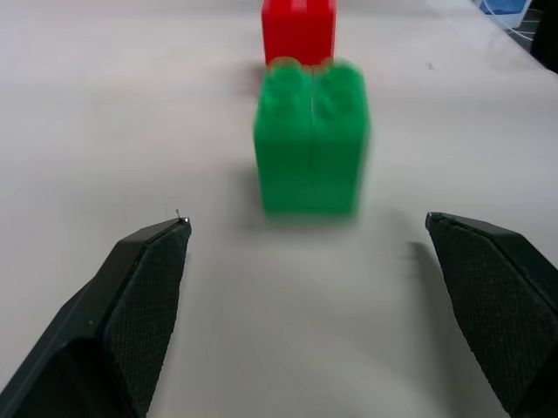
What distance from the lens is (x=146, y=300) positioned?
6.9 centimetres

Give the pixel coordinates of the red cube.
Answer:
(299, 30)

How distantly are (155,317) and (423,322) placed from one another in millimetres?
64

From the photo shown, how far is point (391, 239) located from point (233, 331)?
53mm

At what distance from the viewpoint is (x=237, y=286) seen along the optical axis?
0.095 meters

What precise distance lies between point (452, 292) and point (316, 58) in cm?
11.2

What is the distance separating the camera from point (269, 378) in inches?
3.11

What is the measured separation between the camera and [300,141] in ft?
0.295

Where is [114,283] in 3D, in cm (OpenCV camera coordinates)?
(-3.0, 1.4, 6.3)

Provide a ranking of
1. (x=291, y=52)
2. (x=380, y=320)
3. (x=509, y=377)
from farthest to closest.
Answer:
1. (x=291, y=52)
2. (x=380, y=320)
3. (x=509, y=377)

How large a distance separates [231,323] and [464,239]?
6.0cm

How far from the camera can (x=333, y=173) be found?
0.319 ft

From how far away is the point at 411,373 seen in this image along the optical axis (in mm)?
78

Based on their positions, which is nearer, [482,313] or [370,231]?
[482,313]

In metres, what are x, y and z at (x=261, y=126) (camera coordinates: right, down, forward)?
(-0.005, -0.022, 0.091)

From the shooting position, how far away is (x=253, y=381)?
0.078m

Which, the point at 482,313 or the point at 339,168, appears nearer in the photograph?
the point at 482,313

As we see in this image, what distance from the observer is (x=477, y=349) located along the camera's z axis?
7.6cm
